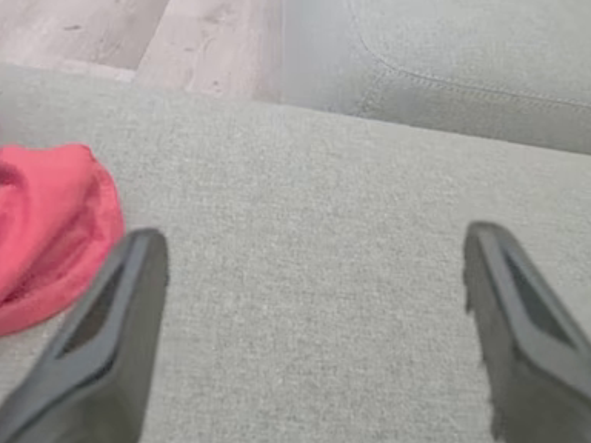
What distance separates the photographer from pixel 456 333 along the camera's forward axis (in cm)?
31.1

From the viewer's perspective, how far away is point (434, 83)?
0.683 meters

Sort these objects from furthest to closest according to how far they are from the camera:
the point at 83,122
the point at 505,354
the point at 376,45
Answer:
the point at 376,45
the point at 83,122
the point at 505,354

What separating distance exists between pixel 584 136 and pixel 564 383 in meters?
0.676

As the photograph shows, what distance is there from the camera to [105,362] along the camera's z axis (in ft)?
0.267

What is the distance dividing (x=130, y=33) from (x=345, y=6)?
2.582ft

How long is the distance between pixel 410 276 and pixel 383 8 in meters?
0.513

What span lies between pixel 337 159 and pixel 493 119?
31.3 cm

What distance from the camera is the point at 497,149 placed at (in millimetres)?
482

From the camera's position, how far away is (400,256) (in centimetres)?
34.8

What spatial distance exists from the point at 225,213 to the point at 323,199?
54mm

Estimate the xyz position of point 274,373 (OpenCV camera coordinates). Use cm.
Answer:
(-0.7, 5.5, 27.8)

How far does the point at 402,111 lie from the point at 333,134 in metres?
0.245

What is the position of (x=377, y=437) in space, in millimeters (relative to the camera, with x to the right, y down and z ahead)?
(29, 75, 263)

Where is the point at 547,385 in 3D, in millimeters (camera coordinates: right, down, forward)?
(26, 17, 76)

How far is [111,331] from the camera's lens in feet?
0.281

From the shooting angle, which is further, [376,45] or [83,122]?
[376,45]

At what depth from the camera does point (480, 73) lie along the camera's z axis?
0.693 m

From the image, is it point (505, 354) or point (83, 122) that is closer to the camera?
point (505, 354)

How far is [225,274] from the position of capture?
318 millimetres

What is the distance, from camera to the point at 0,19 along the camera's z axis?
141.7 cm

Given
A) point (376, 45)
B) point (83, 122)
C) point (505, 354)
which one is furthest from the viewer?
point (376, 45)
